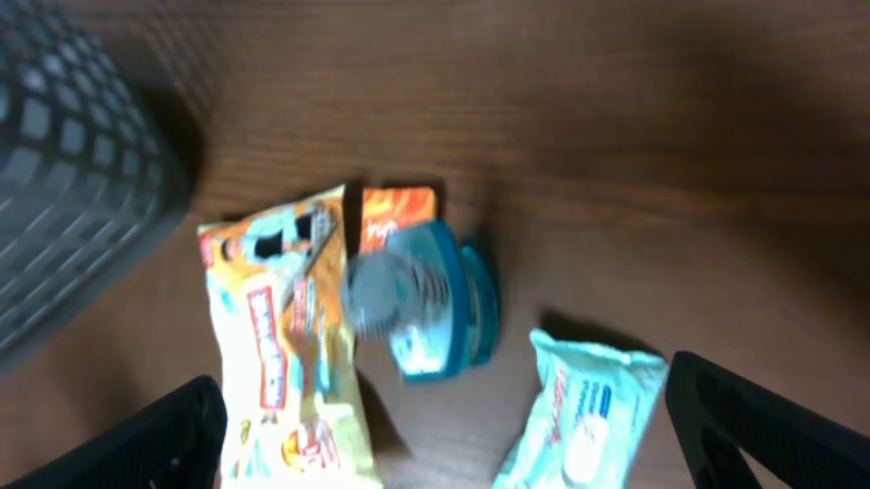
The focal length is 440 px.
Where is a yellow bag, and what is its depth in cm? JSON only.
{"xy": [297, 446], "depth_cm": 27.1}
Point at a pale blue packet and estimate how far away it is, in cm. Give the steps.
Position in the image: (575, 448)
Edges: (531, 410), (641, 437)
Size in pixels = sqrt((641 - 531)**2 + (437 - 410)**2) = 113 px
Physical size ~ 6.3 cm
Depth = focal length * physical size / size in pixels = 440 * 6.3 / 113 = 24.5 cm
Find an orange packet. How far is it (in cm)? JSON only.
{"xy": [397, 208], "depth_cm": 30.5}
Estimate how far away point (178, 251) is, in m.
0.378
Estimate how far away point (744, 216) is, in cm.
27.8
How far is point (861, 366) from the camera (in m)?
0.250
